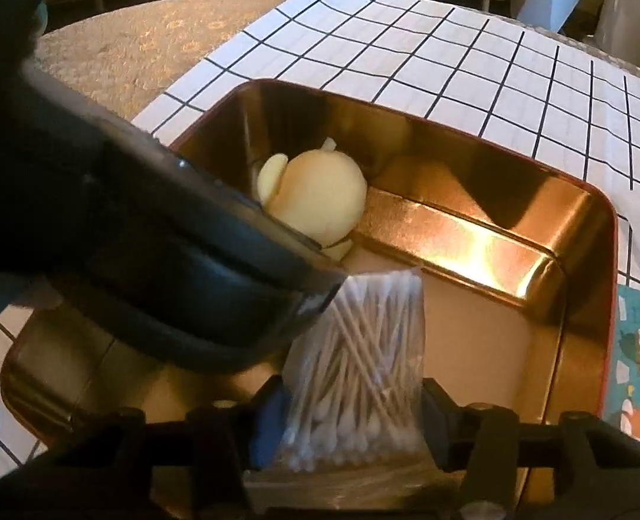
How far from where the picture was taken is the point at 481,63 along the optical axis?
1.062 feet

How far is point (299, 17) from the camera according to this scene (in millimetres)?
354

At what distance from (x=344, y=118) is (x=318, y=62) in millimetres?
150

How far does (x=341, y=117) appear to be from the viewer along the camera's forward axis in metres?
0.198

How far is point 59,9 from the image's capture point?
154.5cm

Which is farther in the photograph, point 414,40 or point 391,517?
point 414,40

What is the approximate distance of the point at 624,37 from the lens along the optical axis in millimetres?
1130

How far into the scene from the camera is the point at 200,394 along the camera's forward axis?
0.174m

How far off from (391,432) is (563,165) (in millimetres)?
223

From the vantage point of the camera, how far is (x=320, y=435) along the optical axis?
0.420ft

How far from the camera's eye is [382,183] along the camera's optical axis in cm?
22.1

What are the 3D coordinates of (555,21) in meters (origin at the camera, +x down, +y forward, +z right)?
(-0.887, 1.256, 0.829)

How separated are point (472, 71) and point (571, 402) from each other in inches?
10.73

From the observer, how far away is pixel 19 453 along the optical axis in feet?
0.495

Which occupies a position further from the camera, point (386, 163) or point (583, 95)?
point (583, 95)

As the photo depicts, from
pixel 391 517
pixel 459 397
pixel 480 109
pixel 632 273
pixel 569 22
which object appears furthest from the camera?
pixel 569 22

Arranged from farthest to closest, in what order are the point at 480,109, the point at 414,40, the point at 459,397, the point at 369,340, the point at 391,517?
the point at 414,40 → the point at 480,109 → the point at 459,397 → the point at 369,340 → the point at 391,517

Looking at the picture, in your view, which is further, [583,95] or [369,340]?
[583,95]

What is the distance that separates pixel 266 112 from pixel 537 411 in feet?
0.609

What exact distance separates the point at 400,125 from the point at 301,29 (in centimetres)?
22.0

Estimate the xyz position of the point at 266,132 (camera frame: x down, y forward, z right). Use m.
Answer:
(-0.065, 0.215, -0.028)

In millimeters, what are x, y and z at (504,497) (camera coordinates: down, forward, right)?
(37, 56, 28)

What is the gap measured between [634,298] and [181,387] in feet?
0.701
